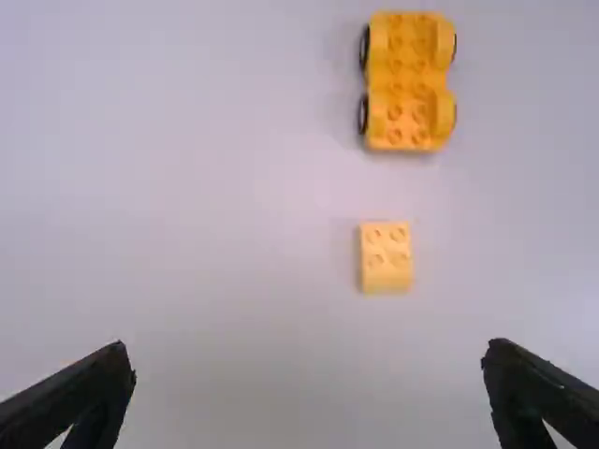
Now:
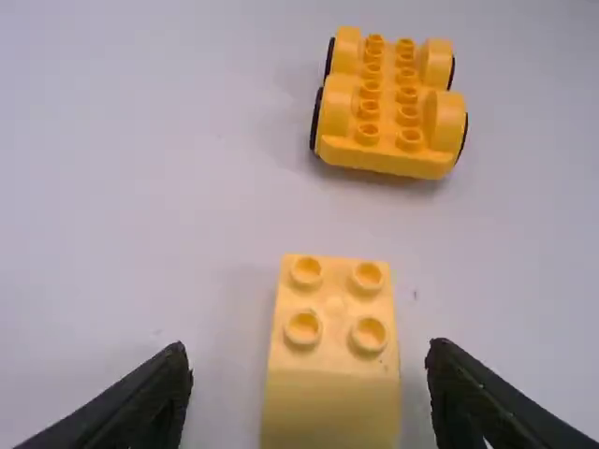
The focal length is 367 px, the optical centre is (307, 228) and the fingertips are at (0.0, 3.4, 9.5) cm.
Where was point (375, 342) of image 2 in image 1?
[405, 264]
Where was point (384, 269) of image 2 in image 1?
[405, 228]
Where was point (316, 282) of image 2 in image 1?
[378, 239]
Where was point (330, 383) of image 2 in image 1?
[389, 277]
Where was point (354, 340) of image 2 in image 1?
[395, 261]
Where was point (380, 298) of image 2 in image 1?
[404, 242]
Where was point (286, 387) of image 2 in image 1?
[372, 279]
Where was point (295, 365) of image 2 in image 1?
[374, 273]
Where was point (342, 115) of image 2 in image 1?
[381, 124]
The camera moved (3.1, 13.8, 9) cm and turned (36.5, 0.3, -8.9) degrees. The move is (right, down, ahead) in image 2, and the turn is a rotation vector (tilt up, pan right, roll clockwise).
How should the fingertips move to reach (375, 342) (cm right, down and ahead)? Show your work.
In image 1: (405, 264)
Lens distortion: small
Corrected for the turn = (405, 264) rotated by (-36.5, -0.3, 8.9) degrees = (406, 582)
Parallax in y = 582 - 342 = 240 px
Pixels from centre = 582 - 228 = 354 px
Depth = (focal length * move down - pixels from centre * move ahead) / parallax = (367 * 13.8 - 354 * 9) / 240 = (5064.6 - 3186) / 240 = 1878.6 / 240 = 7.8 cm
Right of the camera = (x - centre x) * depth / focal length = (375 - 307) * 7.8 / 367 = 1.4 cm
Down from the camera = (y - centre y) * depth / focal length = (342 - 228) * 7.8 / 367 = 2.4 cm
From the fingertips = (right, down, depth) - fingertips = (1.4, 2.4, 7.8) - (0.0, 3.4, 9.5) = (1.4, -1.0, -1.7) cm
Would the fingertips close on that exact spot? maybe
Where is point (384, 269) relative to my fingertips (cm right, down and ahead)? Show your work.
In image 1: (405, 228)
Lens distortion: small
Corrected for the turn = (405, 228) rotated by (-36.5, -0.3, 8.9) degrees = (405, 520)
Parallax in y = 520 - 269 = 251 px
Pixels from centre = 520 - 228 = 292 px
Depth = (focal length * move down - pixels from centre * move ahead) / parallax = (367 * 13.8 - 292 * 9) / 251 = (5064.6 - 2628) / 251 = 2436.6 / 251 = 9.7 cm
Right of the camera = (x - centre x) * depth / focal length = (384 - 307) * 9.7 / 367 = 2.0 cm
Down from the camera = (y - centre y) * depth / focal length = (269 - 228) * 9.7 / 367 = 1.1 cm
From the fingertips = (right, down, depth) - fingertips = (2.0, 1.1, 9.7) - (0.0, 3.4, 9.5) = (2.0, -2.3, 0.2) cm
Would the fingertips close on that exact spot? no
